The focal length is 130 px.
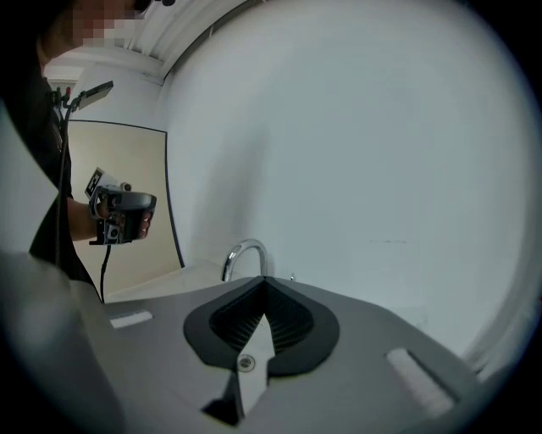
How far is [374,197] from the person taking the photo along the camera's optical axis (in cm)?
26.8

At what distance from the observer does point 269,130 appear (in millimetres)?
394

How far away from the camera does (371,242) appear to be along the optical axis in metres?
0.28

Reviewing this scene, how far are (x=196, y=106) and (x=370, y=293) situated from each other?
1.26 m

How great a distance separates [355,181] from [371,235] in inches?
5.70

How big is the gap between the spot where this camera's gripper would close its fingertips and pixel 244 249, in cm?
20.5

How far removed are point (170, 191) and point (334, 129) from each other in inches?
43.49

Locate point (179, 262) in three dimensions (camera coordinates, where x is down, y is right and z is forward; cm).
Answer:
(36.0, -68.0, 81.3)

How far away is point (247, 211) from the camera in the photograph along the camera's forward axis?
1.560ft

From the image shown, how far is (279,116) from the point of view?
1.215 feet

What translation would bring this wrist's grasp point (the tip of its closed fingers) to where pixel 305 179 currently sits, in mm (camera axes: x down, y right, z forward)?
(-155, 110, 250)

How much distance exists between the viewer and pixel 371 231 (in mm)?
278

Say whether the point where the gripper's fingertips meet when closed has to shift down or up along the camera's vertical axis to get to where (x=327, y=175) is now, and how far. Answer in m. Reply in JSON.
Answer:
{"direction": "up", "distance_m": 0.159}

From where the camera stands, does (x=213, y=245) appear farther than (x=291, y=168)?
Yes

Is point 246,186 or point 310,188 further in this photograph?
point 246,186

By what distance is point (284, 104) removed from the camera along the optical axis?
0.35 metres

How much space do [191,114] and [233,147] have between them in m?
0.57

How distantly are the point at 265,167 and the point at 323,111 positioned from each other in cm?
25.5

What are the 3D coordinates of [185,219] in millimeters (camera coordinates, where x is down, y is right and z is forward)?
(36, -547, 749)

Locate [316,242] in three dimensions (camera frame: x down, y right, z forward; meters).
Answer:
(0.080, 0.136, 0.357)

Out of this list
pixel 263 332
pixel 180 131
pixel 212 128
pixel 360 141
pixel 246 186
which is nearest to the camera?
pixel 360 141

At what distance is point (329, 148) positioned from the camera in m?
0.31

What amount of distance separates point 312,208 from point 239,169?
1.038 feet

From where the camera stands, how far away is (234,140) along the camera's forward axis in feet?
1.57

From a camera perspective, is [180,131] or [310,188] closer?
[310,188]

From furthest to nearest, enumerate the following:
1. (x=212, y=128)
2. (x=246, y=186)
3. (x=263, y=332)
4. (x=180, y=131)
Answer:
(x=180, y=131), (x=212, y=128), (x=246, y=186), (x=263, y=332)

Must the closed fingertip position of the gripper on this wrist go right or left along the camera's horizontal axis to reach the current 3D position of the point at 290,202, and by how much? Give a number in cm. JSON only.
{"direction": "right", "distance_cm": 6.9}
